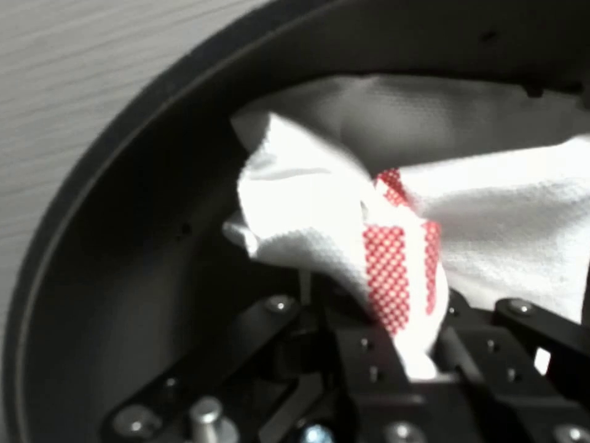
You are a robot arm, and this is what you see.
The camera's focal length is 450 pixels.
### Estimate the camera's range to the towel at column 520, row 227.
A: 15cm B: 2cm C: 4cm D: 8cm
A

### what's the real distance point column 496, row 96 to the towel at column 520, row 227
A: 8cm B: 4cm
B

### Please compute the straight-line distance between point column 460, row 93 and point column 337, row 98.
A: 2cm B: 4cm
B

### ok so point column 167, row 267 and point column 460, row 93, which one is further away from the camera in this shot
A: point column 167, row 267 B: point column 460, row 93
A

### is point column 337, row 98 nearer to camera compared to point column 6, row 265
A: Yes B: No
A

